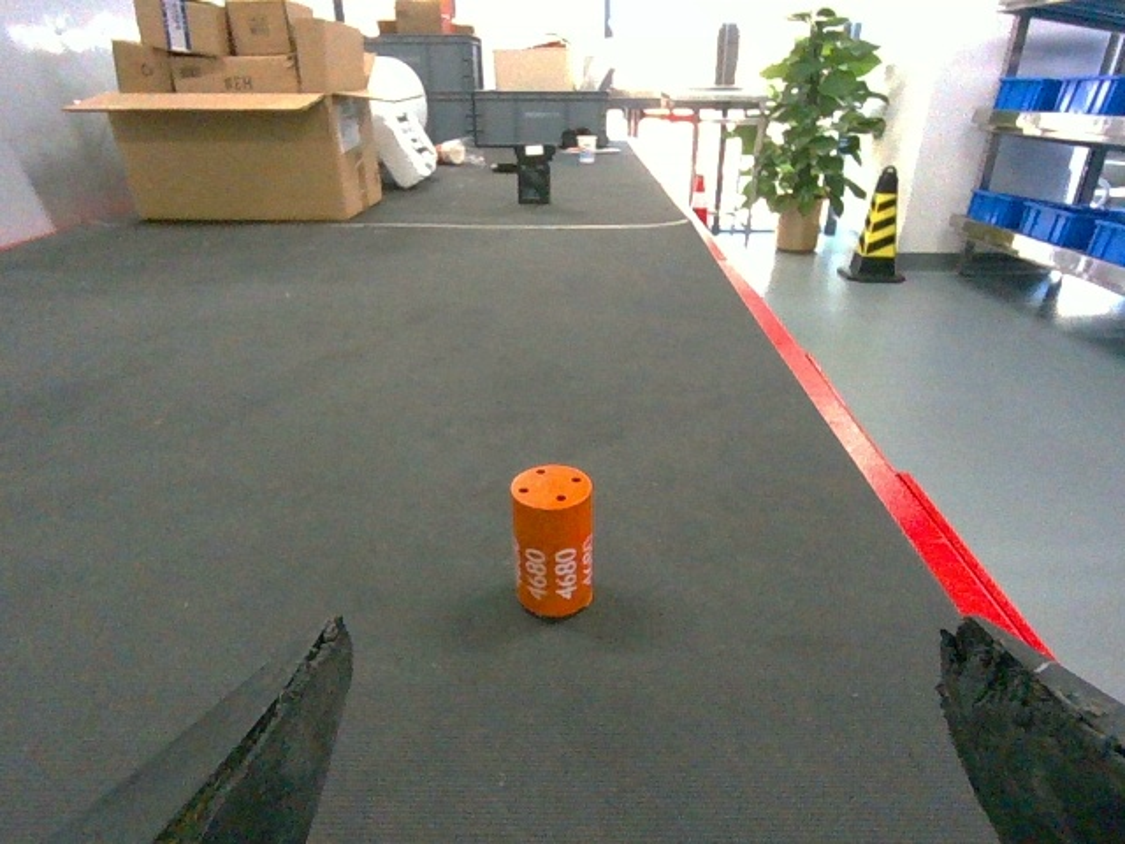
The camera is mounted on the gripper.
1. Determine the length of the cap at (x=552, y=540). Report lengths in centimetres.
Around 8.7 centimetres long.
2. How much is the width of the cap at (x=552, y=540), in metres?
Around 0.044 metres across.
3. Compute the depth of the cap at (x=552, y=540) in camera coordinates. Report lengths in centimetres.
The camera is 37.6 centimetres from the cap at (x=552, y=540).
